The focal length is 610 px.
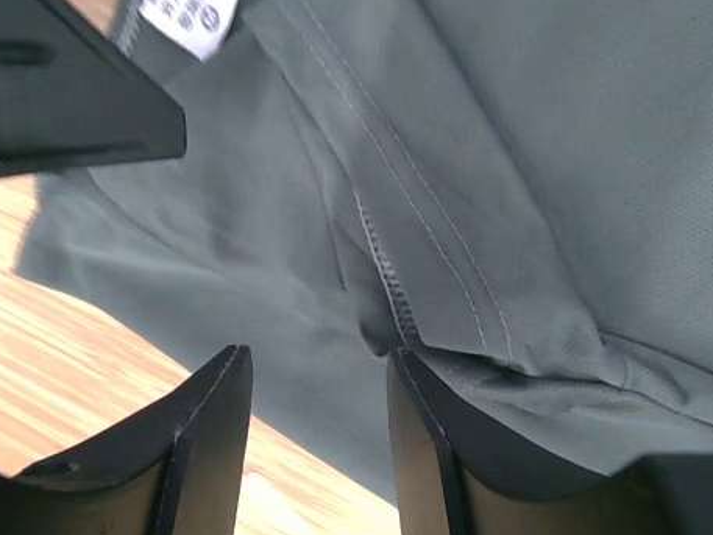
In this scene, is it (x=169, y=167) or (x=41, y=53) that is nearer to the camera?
(x=41, y=53)

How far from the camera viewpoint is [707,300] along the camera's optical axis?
0.172m

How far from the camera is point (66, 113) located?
13.0 cm

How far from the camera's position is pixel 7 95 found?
122 millimetres

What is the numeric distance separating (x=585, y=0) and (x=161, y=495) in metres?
0.159

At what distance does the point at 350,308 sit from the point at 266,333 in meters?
0.035

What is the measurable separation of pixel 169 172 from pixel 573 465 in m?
0.156

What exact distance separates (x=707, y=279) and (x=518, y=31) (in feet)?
0.280

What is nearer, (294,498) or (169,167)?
(169,167)

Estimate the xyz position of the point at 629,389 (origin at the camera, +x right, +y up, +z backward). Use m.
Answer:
(0.079, -0.035, -0.179)

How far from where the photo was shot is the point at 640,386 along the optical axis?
0.581 ft

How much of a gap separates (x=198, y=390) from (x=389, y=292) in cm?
8.8

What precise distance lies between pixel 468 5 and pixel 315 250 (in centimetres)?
8.3

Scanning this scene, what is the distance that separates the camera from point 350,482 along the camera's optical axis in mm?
222

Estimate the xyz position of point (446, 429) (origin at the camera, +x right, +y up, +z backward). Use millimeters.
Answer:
(14, -25, -95)

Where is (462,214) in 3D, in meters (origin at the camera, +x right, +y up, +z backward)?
(0.029, 0.015, -0.173)

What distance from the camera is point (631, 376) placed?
17.7 centimetres

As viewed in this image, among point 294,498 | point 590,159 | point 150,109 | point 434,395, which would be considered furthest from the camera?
point 294,498

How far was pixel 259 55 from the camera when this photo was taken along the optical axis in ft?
0.615

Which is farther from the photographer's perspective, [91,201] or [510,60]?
[91,201]

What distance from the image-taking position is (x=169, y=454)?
81mm

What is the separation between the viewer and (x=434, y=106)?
0.174 m

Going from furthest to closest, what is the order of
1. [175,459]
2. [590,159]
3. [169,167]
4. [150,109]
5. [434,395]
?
[169,167] → [590,159] → [150,109] → [434,395] → [175,459]
